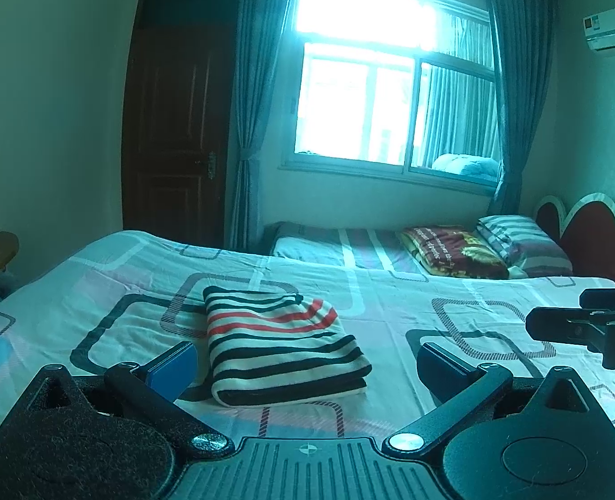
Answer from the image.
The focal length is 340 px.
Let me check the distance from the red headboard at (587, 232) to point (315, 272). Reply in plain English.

About 1.92 m.

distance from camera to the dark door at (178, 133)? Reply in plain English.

2.13 m, roughly.

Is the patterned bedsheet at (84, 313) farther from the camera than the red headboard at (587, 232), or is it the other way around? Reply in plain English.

That's the red headboard.

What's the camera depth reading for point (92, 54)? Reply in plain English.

Close to 1.60 m.

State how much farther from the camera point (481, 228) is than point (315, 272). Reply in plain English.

Point (481, 228) is farther by 1.25 m.

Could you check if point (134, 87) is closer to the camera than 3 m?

yes

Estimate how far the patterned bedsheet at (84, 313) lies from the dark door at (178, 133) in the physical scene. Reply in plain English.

roughly 1.91 m

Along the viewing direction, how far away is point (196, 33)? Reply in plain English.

Looks like 1.91 m.

